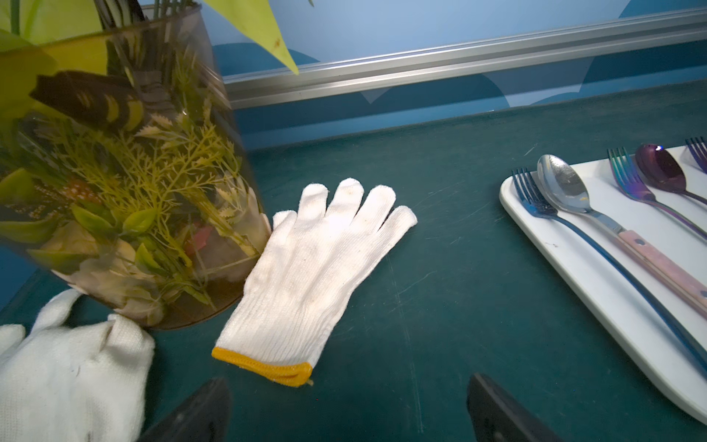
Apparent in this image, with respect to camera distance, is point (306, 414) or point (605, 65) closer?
point (306, 414)

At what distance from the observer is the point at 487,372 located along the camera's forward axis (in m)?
0.16

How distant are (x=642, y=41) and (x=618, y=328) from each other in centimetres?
42.5

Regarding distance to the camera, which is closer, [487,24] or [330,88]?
[330,88]

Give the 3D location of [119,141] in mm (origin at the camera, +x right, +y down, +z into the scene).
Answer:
(-114, -41, 122)

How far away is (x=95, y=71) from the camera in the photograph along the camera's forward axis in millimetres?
105

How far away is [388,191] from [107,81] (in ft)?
0.71

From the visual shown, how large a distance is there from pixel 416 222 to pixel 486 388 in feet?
0.58

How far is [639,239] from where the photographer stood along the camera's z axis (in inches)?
7.76

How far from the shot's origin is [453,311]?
0.19 m

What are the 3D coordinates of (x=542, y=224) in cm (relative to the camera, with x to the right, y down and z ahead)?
(17.5, -0.6, 22.4)

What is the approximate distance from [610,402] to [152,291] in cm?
29.8

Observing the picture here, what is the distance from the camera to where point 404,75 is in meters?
0.33

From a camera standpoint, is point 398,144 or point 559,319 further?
point 398,144

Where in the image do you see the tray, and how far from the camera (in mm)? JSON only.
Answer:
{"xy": [573, 279], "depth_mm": 189}

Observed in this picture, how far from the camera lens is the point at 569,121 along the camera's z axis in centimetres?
33.9

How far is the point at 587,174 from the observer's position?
0.868 ft

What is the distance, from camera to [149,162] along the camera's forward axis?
0.13 metres
